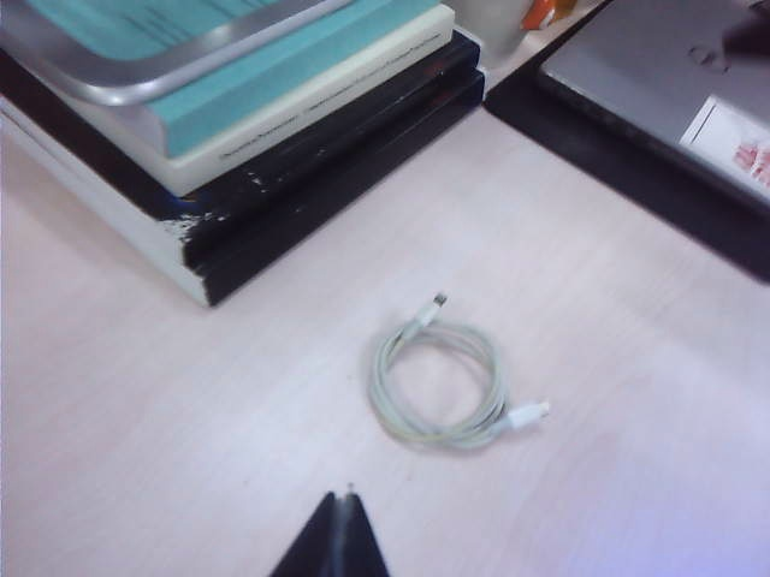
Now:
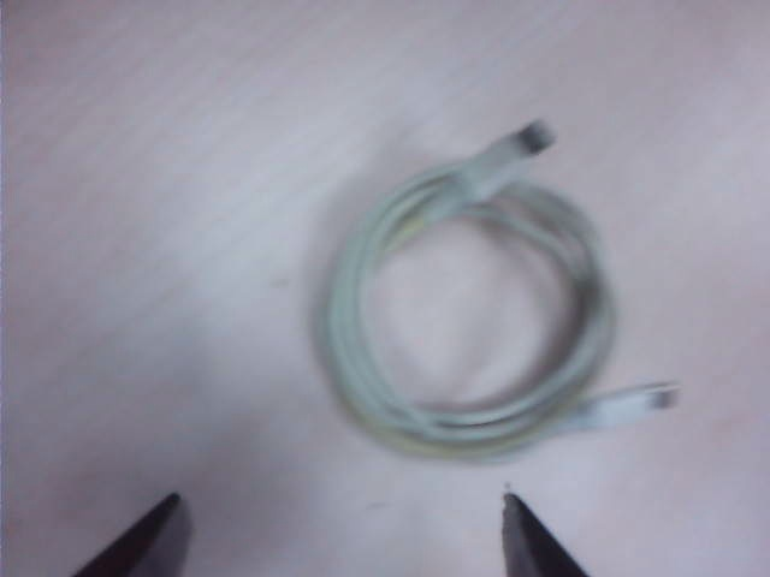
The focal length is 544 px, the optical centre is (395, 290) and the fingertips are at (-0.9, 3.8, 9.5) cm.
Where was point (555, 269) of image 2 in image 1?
[476, 361]
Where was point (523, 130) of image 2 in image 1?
[436, 296]
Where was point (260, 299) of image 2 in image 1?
[341, 384]
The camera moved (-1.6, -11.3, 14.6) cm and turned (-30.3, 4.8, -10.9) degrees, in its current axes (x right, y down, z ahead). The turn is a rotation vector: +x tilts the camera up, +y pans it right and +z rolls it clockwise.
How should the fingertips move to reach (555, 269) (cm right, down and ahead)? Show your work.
Same point in image 1: (476, 361)
Lens distortion: small
Without the rotation = (476, 361) rotated by (30.3, -4.8, 10.9) degrees = (446, 74)
Shift in y = 74 - 269 = -195 px
Pixels from centre = 74 - 290 = -216 px
Depth = (focal length × move down - pixels from centre × move ahead) / shift = (544 × (-11.3) - (-216) × 14.6) / (-195) = (-6147.2 - (-3153.6)) / (-195) = -2993.6 / (-195) = 15.4 cm
Right of the camera = (x - centre x) × depth / focal length = (555 - 395) × 15.4 / 544 = 4.5 cm
Down from the camera = (y - centre y) × depth / focal length = (269 - 290) × 15.4 / 544 = -0.6 cm
Offset = (right, down, depth) - fingertips = (4.5, -0.6, 15.4) - (-0.9, 3.8, 9.5) = (5.4, -4.4, 5.9) cm
If I closed now, would that point be between the fingertips? no
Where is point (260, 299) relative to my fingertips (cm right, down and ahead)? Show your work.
Same point in image 1: (341, 384)
Lens distortion: small
Without the rotation = (341, 384) rotated by (30.3, -4.8, 10.9) degrees = (300, 70)
Shift in y = 70 - 299 = -229 px
Pixels from centre = 70 - 290 = -220 px
Depth = (focal length × move down - pixels from centre × move ahead) / shift = (544 × (-11.3) - (-220) × 14.6) / (-229) = (-6147.2 - (-3212)) / (-229) = -2935.2 / (-229) = 12.8 cm
Right of the camera = (x - centre x) × depth / focal length = (260 - 395) × 12.8 / 544 = -3.2 cm
Down from the camera = (y - centre y) × depth / focal length = (299 - 290) × 12.8 / 544 = 0.2 cm
Offset = (right, down, depth) - fingertips = (-3.2, 0.2, 12.8) - (-0.9, 3.8, 9.5) = (-2.3, -3.6, 3.3) cm
If I closed now, would that point be between the fingertips? no
